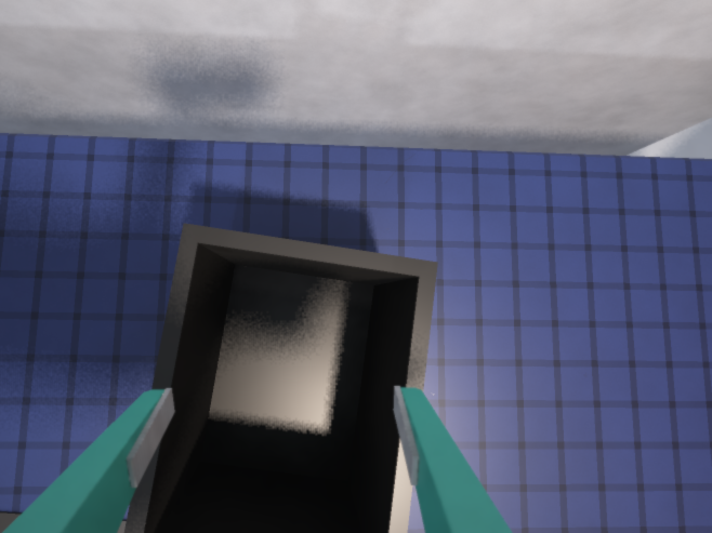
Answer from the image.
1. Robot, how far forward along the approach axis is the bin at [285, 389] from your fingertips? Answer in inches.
Looks like 3.4 inches.
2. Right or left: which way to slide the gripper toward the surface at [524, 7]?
Hmm, right.
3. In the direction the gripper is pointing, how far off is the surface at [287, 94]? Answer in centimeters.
Estimated 41.2 centimeters.
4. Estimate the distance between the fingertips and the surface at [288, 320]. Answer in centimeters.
roughly 10.5 centimeters
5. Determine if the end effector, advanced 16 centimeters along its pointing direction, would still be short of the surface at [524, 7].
Yes.
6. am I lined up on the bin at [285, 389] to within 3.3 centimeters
No.
